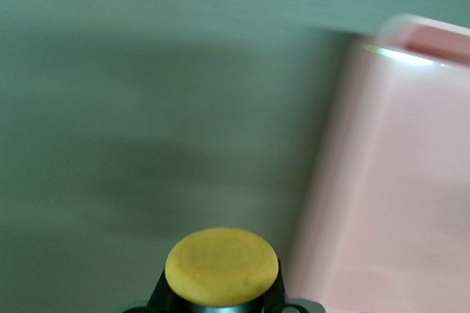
I'm about to grab the button at (222, 269). How wide is it?
Answer: 3.9 cm
How far off is the button at (222, 269) from whoever took this picture?
Answer: 13.0 cm
